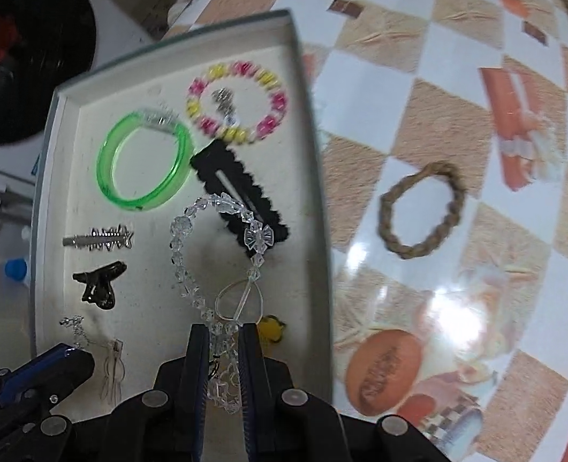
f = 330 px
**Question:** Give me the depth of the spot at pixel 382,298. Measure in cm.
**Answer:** 17.7 cm

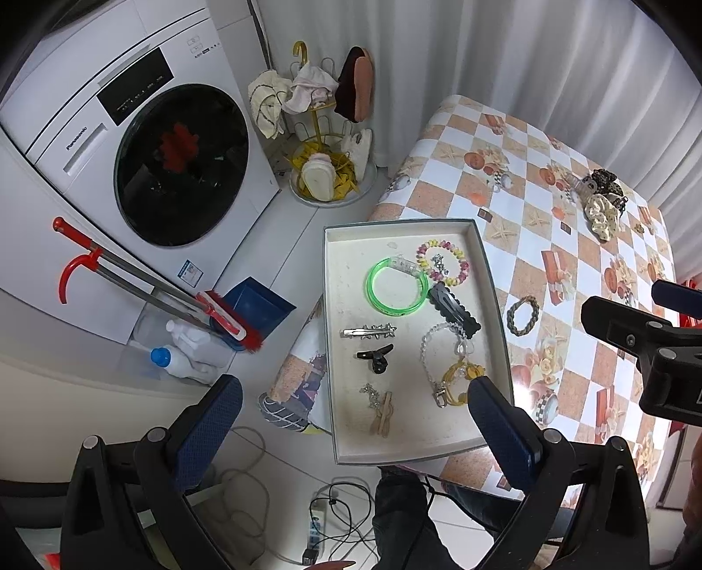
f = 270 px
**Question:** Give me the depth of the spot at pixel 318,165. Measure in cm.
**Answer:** 88.4 cm

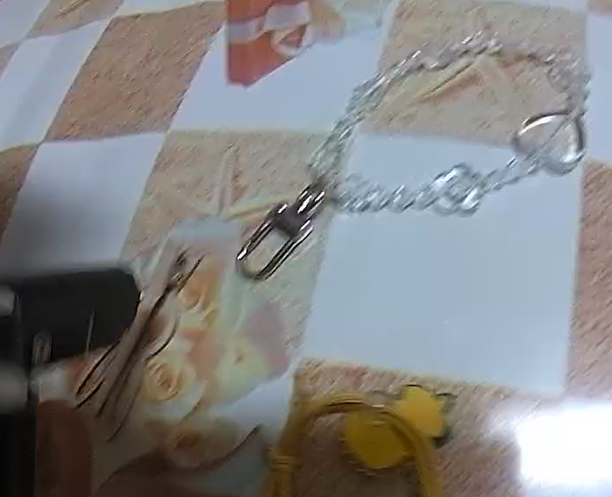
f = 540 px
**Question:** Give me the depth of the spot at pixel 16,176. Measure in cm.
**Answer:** 19.2 cm

